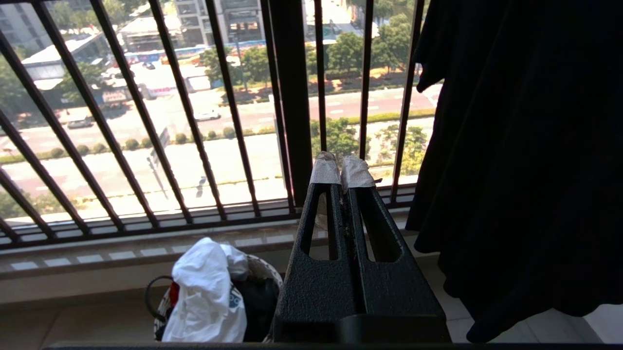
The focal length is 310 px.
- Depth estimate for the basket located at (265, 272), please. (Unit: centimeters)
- I'd estimate 95.7 centimeters.
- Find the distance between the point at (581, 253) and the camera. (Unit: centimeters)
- The point at (581, 253) sits about 38.4 centimeters away.
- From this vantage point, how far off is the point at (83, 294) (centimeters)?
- It's 125.0 centimeters away.
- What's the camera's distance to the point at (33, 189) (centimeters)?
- Roughly 105.0 centimeters from the viewpoint.
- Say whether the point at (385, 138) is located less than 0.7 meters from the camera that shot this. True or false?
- False
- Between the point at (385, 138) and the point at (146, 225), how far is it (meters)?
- Approximately 0.903 meters.
